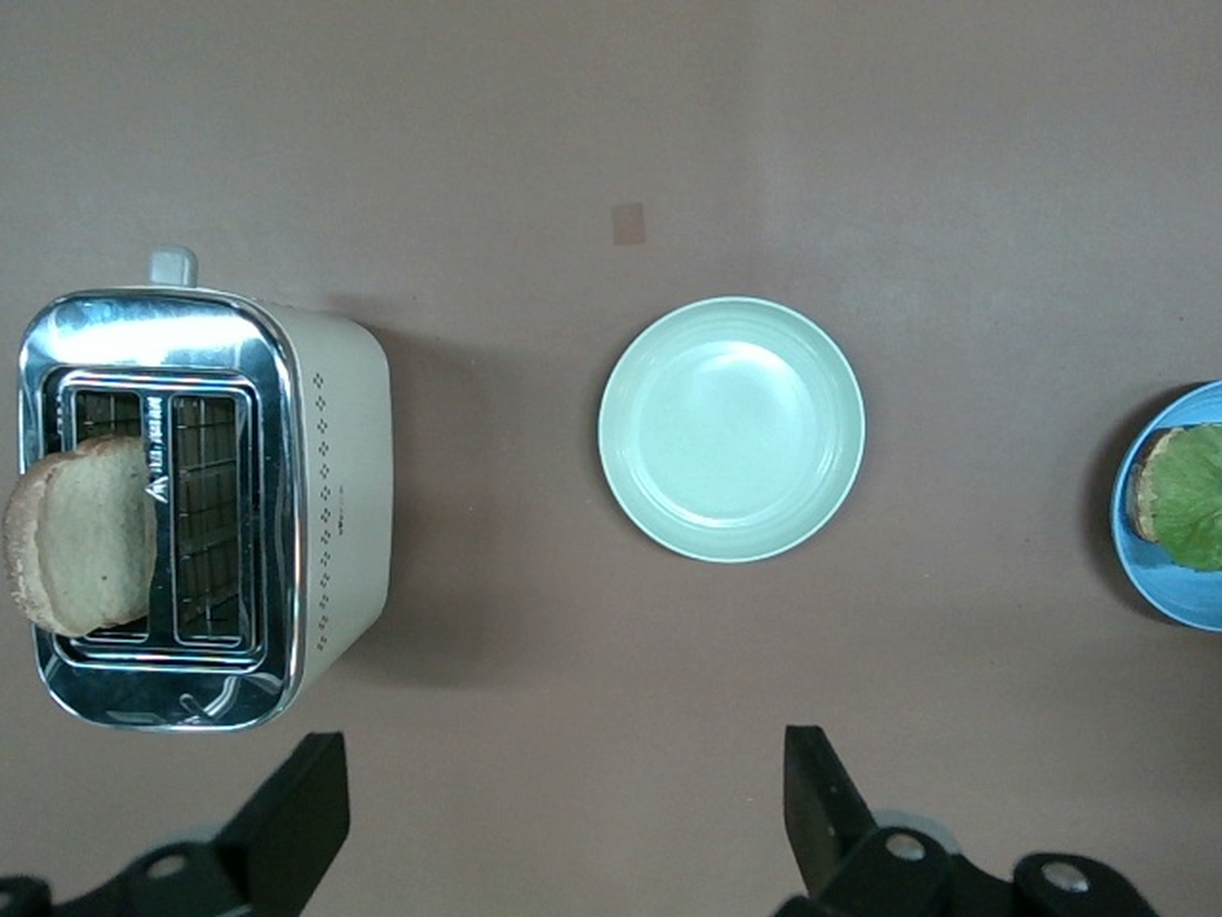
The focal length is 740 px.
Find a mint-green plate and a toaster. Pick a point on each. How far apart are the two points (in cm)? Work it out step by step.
Mint-green plate: pixel (732, 419), depth ≈ 56.7 cm
Toaster: pixel (256, 400), depth ≈ 39.5 cm
Difference in the image plane ≈ 28.1 cm
Depth difference = 56.7 − 39.5 = 17.2 cm
Distance = √(difference in the image plane² + depth difference²) = √(28.1² + 17.2²) = 32.9 cm
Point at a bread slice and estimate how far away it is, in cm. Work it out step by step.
Position in the image: (79, 514)
Edges: (67, 454), (94, 630)
Size in pixels = √((94 − 67)² + (630 − 454)²) = 178 px
True size ≈ 9.5 cm
Distance = focal length × true size ÷ size in pixels = 740 × 9.5 ÷ 178 = 39.5 cm
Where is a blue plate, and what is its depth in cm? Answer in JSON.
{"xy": [1186, 593], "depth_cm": 57.6}
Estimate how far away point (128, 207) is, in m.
0.555
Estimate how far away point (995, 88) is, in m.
0.545
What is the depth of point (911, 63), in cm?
54.3
